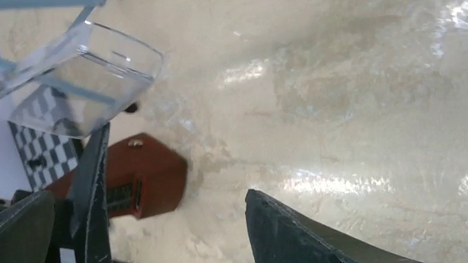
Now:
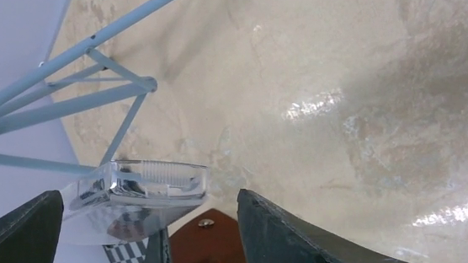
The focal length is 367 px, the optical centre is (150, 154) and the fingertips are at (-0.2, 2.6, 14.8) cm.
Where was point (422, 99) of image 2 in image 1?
[342, 36]
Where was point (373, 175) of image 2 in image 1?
[291, 104]
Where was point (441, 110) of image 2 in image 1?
[355, 48]
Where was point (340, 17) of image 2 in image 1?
out of view
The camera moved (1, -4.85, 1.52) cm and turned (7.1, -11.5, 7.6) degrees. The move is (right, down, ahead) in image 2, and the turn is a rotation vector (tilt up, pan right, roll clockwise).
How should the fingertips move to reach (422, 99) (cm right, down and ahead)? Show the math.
Match in image 1: (342, 36)
Lens distortion: small
With the camera's turn undone = (342, 36) rotated by (-7.1, 11.5, -7.6) degrees = (421, 41)
Disparity in y = 41 - 99 = -58 px
Pixels from centre = 41 - 154 = -113 px
Depth = (focal length × move down - pixels from centre × move ahead) / disparity = (367 × (-4.85) - (-113) × 1.52) / (-58) = (-1779.95 - (-171.76)) / (-58) = -1608.19 / (-58) = 27.7 cm
Right of the camera ≈ 20.8 cm
Down from the camera ≈ -4.2 cm
From the fingertips = (right, down, depth) - fingertips = (20.8, -4.2, 27.7) - (-0.2, 2.6, 14.8) = (21.0, -6.8, 12.9) cm
Between the fingers? no
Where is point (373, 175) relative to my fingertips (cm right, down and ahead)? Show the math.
Match in image 1: (291, 104)
Lens distortion: small
With the camera's turn undone = (291, 104) rotated by (-7.1, 11.5, -7.6) degrees = (375, 122)
Disparity in y = 122 - 175 = -53 px
Pixels from centre = 122 - 154 = -32 px
Depth = (focal length × move down - pixels from centre × move ahead) / disparity = (367 × (-4.85) - (-32) × 1.52) / (-53) = (-1779.95 - (-48.64)) / (-53) = -1731.31 / (-53) = 32.7 cm
Right of the camera ≈ 20.1 cm
Down from the camera ≈ 1.9 cm
From the fingertips = (right, down, depth) - fingertips = (20.1, 1.9, 32.7) - (-0.2, 2.6, 14.8) = (20.3, -0.7, 17.9) cm
Between the fingers? no
